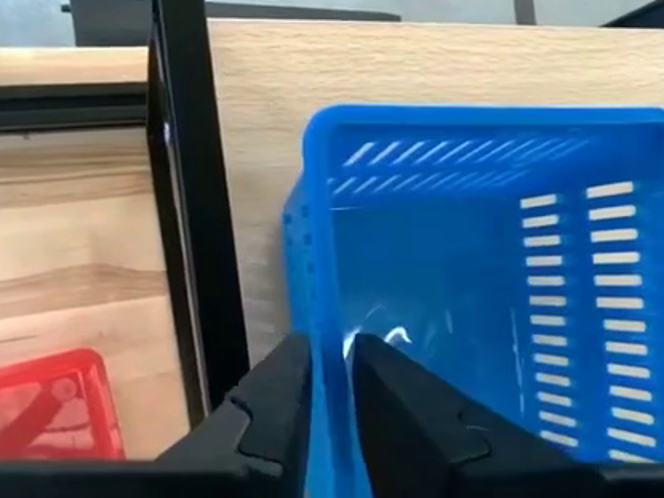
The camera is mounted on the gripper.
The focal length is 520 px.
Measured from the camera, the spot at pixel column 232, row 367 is 13.4 centimetres away.
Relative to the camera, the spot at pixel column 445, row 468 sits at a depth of 6.1 centimetres.
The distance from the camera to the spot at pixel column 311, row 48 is 17.2 centimetres.
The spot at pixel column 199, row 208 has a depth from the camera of 13.0 centimetres.
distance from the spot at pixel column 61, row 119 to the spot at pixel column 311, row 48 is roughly 16.3 centimetres
